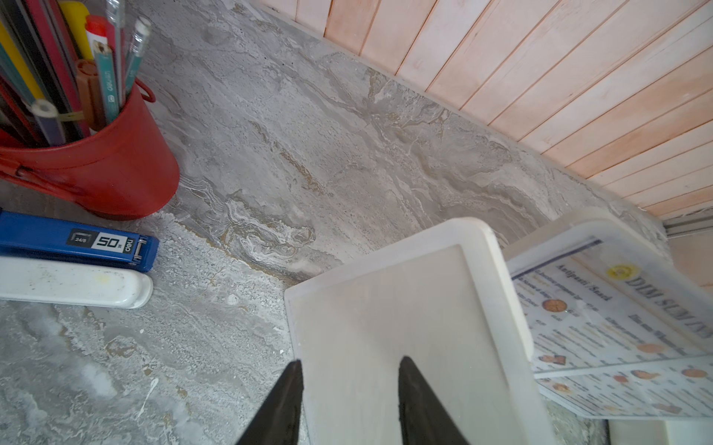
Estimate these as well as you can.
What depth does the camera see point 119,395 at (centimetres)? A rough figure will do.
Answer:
21 centimetres
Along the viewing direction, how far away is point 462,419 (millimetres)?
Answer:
108 millimetres
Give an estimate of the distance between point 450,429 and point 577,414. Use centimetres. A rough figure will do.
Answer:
46 centimetres
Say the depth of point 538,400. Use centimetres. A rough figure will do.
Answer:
9 centimetres
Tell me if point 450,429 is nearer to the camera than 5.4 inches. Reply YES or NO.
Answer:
YES
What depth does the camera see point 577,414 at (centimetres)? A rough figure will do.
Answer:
35 centimetres
